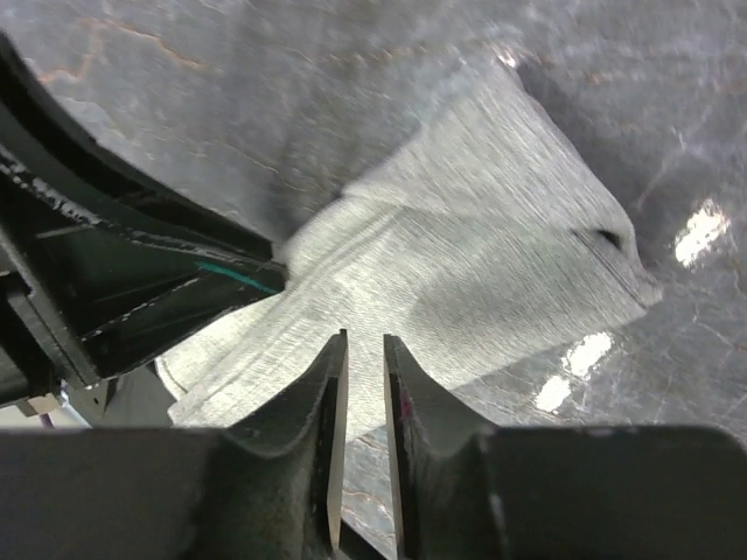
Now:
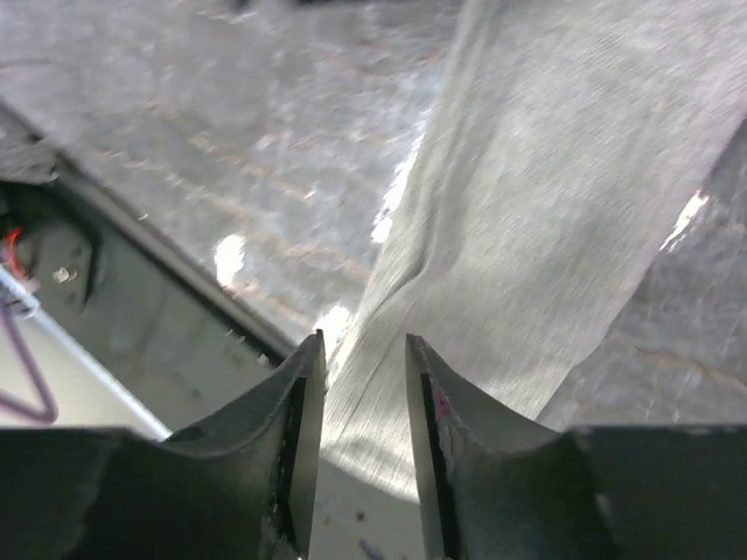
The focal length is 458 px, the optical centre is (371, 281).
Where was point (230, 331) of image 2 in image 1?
hidden
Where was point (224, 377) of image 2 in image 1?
hidden
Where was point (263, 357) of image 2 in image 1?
hidden
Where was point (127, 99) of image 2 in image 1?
hidden
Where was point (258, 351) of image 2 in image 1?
hidden
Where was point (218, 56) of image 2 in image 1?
hidden
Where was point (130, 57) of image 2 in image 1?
hidden
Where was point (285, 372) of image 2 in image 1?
on the gripper
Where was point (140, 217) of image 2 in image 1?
hidden
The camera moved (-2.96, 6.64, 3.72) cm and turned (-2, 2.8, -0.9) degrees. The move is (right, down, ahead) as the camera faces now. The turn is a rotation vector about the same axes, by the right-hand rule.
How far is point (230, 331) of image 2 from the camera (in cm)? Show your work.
In image 1: hidden, so can't triangulate
Depth by eye ≈ 26.0 cm
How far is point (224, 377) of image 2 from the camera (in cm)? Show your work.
In image 1: hidden, so can't triangulate
Depth by eye ≈ 27.4 cm
